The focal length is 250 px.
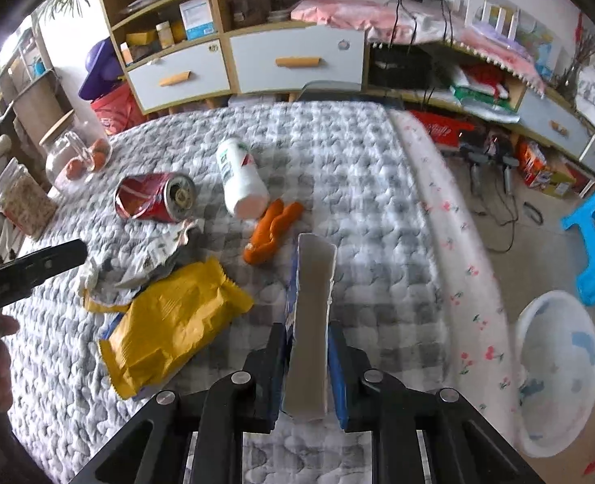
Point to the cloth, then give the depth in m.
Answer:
(346, 176), 0.248 m

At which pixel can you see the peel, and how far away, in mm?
[271,231], 199 mm

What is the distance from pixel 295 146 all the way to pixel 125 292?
0.24m

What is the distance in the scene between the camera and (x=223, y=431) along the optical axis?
0.05 meters

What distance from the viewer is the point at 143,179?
231mm

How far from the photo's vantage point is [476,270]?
184 mm

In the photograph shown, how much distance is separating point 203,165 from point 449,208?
0.929ft

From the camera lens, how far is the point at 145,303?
151mm

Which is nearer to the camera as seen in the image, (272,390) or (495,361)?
(272,390)

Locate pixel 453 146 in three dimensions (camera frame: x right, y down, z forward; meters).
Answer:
(0.558, -0.365, 0.736)

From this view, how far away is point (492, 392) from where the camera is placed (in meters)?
0.12

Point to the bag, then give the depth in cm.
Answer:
(175, 322), 14.9 cm

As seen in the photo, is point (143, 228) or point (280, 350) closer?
point (280, 350)

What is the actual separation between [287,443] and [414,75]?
845 mm

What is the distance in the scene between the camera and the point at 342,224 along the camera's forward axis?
0.21m

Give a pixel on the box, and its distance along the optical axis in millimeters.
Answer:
(311,326), 110 millimeters

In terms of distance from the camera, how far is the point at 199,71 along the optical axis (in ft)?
1.98

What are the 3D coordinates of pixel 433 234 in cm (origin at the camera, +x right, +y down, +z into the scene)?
(12.6, -0.9, 20.9)

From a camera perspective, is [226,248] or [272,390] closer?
[272,390]

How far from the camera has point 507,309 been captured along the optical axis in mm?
441

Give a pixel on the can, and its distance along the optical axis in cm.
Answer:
(155, 198), 20.4 cm

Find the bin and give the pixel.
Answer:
[557,375]

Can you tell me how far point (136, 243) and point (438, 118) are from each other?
2.960ft
